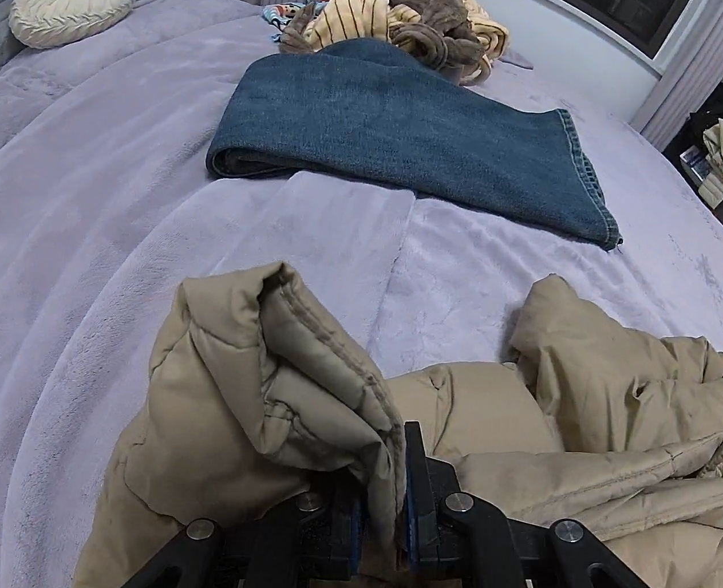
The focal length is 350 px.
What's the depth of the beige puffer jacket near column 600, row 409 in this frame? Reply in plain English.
15.5 cm or so.
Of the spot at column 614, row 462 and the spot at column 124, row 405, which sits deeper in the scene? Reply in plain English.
That would be the spot at column 124, row 405.
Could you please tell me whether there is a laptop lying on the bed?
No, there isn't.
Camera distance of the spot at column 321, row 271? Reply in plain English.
Roughly 22.4 cm.
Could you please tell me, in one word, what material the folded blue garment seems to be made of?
Denim
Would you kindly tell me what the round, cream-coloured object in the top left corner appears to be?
A round cushion
